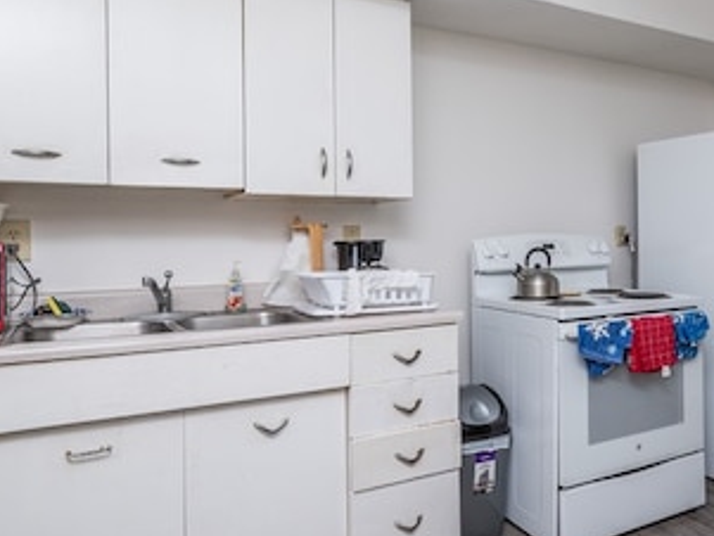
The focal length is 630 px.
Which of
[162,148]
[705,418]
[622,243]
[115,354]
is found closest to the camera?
[115,354]

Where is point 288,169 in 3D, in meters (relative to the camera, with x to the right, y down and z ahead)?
(-0.21, -0.35, 2.31)

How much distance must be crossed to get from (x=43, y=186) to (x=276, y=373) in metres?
1.05

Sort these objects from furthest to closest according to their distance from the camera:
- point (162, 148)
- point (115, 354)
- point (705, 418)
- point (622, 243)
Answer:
point (622, 243), point (705, 418), point (162, 148), point (115, 354)

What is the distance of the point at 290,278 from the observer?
258 centimetres

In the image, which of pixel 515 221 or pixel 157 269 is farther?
pixel 515 221

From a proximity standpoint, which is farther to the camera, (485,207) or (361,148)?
(485,207)

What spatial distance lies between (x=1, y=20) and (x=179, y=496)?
4.65ft

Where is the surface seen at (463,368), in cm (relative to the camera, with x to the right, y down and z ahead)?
(53, 48, 294)

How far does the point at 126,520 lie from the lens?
6.02ft

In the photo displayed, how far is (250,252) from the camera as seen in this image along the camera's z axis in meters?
2.61

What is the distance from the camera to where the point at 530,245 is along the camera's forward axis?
2.87 metres

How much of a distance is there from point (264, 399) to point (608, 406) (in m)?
1.29

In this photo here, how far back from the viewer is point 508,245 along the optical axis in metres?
2.84

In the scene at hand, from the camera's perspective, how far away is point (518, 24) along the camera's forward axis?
8.99 ft

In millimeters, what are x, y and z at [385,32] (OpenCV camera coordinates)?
(131, -900, 2428)

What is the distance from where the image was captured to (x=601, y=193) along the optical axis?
3.26 metres

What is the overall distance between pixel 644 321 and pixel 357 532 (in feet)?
4.28

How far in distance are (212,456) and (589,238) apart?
2014 millimetres

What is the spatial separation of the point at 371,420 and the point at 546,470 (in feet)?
2.47

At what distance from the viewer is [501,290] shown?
9.27ft

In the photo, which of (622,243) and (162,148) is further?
(622,243)

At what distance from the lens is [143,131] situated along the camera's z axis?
2.14m
